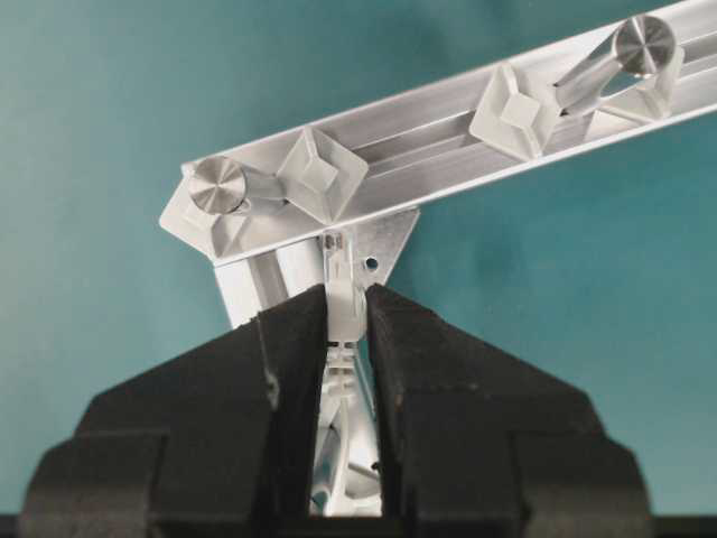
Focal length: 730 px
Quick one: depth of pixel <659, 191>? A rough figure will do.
The camera is 22 cm from pixel <659, 191>.
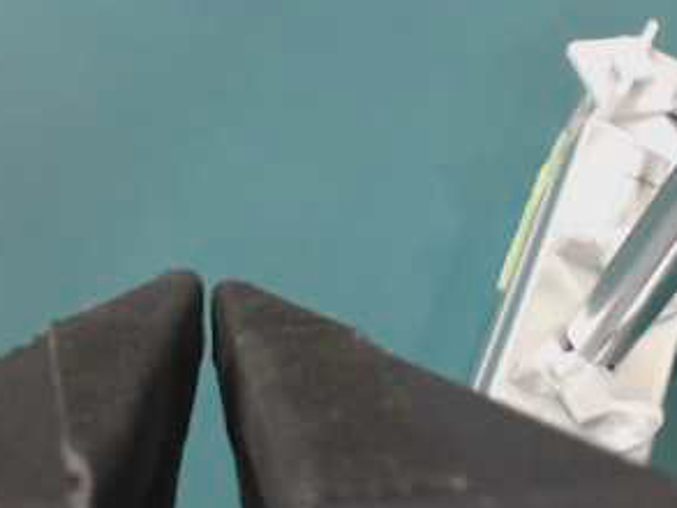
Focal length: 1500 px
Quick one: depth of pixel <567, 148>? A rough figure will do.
The camera is 32 cm from pixel <567, 148>.
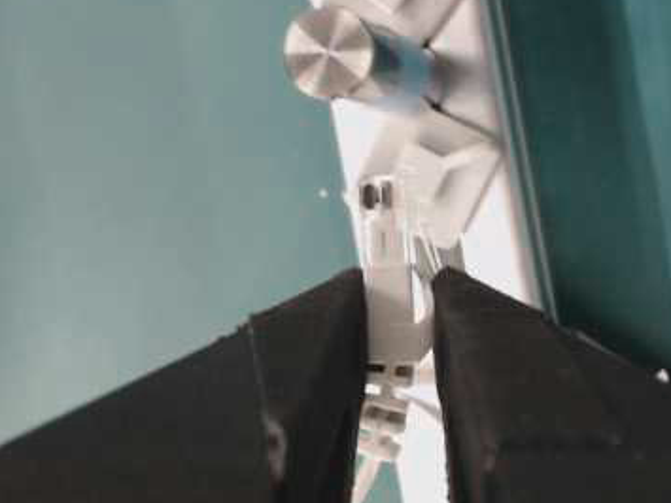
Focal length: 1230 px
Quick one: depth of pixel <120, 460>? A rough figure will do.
The camera is 9 cm from pixel <120, 460>.
